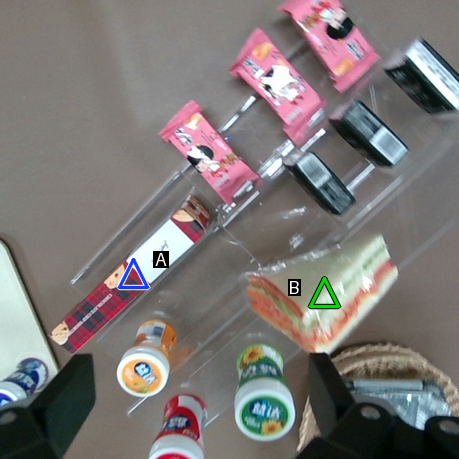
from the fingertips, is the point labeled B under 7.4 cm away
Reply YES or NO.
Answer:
NO.
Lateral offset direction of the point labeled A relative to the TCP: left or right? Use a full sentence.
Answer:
To bring the tool in line with the point labeled A, nudge it left.
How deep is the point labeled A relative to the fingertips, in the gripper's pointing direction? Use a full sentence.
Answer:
Projected onto the approach axis, the distance from the fingertips to the point labeled A comes to 27.7 cm.
